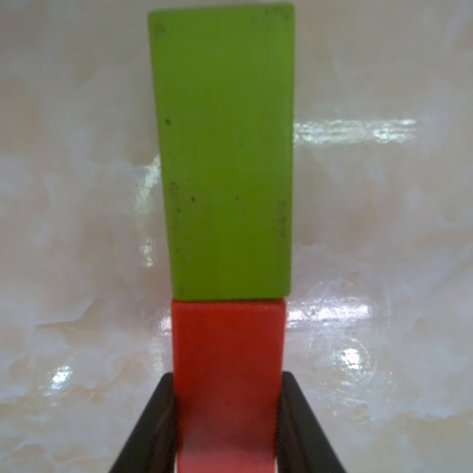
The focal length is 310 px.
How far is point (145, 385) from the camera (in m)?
0.119
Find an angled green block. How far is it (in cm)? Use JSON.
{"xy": [221, 50], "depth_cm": 6.2}
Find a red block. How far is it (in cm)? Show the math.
Pixel: (227, 335)
Endpoints: (176, 395), (279, 395)
Apparent size = 279 - 176 = 103 px
Physical size ≈ 2.7 cm
Distance = focal length × physical size / apparent size = 310 × 2.7 / 103 = 8.1 cm
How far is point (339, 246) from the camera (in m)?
0.102
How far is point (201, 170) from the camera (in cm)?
6.8
